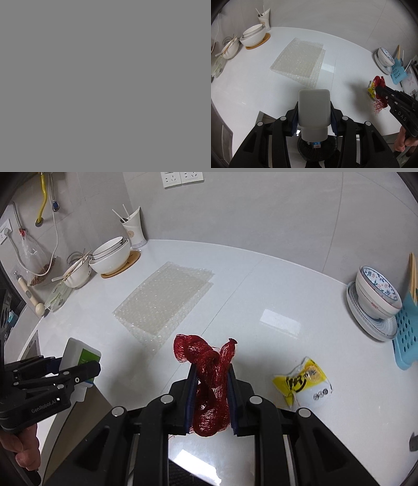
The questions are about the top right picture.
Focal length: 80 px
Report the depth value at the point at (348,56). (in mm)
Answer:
368 mm
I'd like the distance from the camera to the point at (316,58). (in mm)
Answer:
326 mm
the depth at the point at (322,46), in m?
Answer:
0.372 m
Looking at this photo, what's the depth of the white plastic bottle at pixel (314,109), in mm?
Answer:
87 mm
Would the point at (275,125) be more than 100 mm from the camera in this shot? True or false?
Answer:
False
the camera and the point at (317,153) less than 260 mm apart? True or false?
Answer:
False
